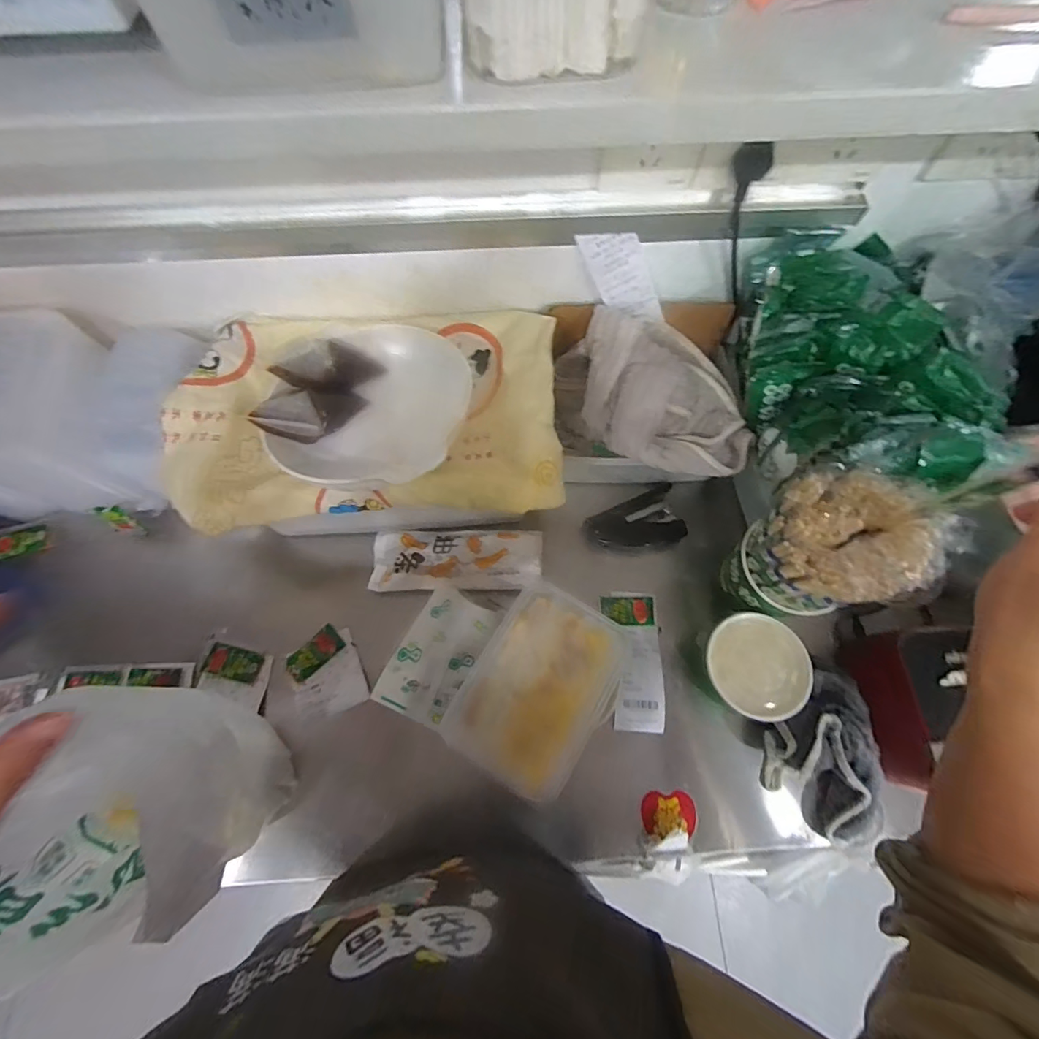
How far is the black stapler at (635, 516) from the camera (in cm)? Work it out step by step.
Edges: (588, 541), (672, 511)
Actual size ~ 11.6 cm
Apparent size = sqrt((672 - 588)**2 + (541 - 511)**2) = 89 px
Focal length ~ 480 px
Depth = focal length * actual size / apparent size = 480 * 11.6 / 89 = 62.6 cm
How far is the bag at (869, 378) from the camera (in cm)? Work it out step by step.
Edges: (735, 357), (1038, 359)
Actual size ~ 32.0 cm
Apparent size = sqrt((1038 - 735)**2 + (359 - 357)**2) = 303 px
Depth = focal length * actual size / apparent size = 480 * 32.0 / 303 = 50.7 cm
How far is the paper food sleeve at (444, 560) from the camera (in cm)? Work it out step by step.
Edges: (373, 561), (542, 559)
Actual size ~ 20.9 cm
Apparent size = sqrt((542 - 373)**2 + (561 - 559)**2) = 169 px
Depth = focal length * actual size / apparent size = 480 * 20.9 / 169 = 59.4 cm
